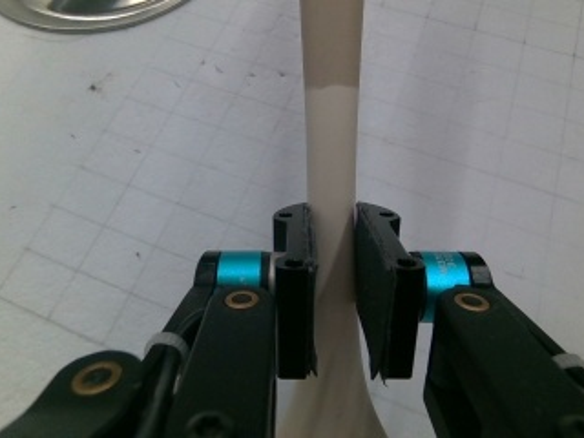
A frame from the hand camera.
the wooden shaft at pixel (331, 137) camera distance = 94 millimeters
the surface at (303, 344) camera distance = 77 millimeters
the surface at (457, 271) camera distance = 78 millimeters
